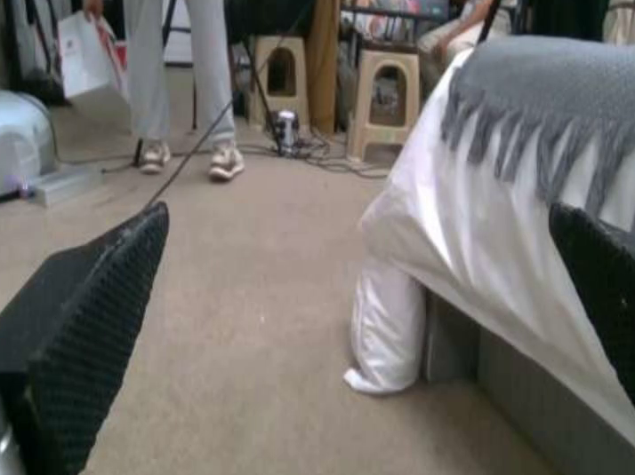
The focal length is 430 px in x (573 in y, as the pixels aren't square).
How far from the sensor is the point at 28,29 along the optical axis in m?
2.454

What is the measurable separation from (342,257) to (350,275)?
0.319 ft

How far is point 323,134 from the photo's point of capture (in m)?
2.515

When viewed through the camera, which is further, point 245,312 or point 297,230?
point 297,230

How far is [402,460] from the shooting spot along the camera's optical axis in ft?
2.517

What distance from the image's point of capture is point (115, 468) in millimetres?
710

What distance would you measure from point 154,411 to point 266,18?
1854mm

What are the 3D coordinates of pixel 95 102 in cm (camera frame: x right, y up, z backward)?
(-98.5, 45.3, -192.6)

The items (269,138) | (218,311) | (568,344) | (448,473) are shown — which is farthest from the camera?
(269,138)

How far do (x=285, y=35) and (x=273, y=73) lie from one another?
19.7 cm

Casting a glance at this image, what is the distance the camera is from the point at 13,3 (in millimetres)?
2334

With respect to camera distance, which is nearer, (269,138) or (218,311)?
(218,311)

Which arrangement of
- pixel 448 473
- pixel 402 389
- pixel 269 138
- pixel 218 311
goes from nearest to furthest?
pixel 448 473, pixel 402 389, pixel 218 311, pixel 269 138

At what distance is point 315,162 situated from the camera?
6.937 ft

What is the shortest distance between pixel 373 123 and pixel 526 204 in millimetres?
1551

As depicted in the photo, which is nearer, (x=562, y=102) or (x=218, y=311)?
(x=562, y=102)

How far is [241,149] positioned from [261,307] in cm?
117.8

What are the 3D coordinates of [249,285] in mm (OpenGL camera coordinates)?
(-180, -95, -1176)

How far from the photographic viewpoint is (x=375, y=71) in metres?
2.005

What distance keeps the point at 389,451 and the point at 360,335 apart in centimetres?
19.0

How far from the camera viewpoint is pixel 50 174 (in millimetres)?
1535

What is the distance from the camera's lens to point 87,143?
2052 millimetres

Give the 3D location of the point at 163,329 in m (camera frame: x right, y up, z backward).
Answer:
(-0.348, -0.156, -0.999)
